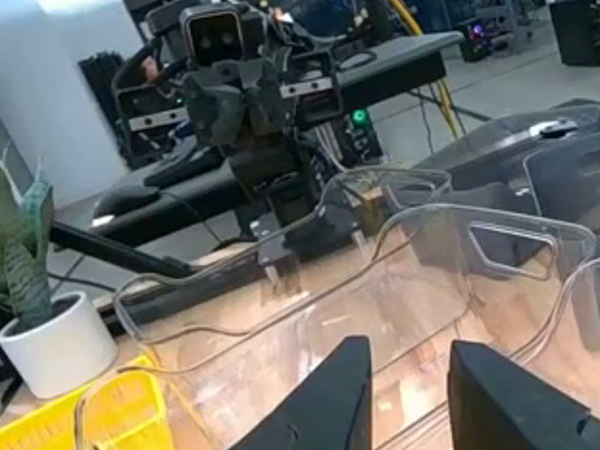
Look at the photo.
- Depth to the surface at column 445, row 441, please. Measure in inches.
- It's 13.8 inches away.
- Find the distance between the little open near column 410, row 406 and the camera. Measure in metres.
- I'd estimate 0.395 metres.
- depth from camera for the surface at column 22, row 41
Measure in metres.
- Maybe 4.945 metres.
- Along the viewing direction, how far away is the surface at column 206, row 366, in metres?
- The camera is 0.565 metres from the surface at column 206, row 366.
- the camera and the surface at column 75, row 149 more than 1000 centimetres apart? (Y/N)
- N
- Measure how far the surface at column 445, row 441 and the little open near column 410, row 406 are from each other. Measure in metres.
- My estimate is 0.046 metres.
